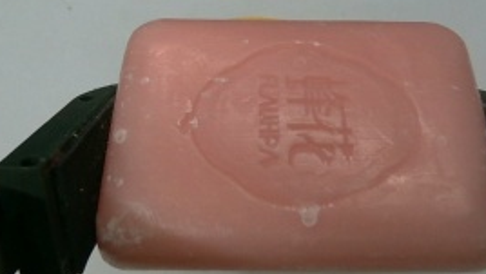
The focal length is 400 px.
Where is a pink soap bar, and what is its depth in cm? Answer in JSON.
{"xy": [300, 155], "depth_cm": 7.2}
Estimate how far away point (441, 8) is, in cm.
22.8
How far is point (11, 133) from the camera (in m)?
0.23
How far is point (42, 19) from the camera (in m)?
0.27
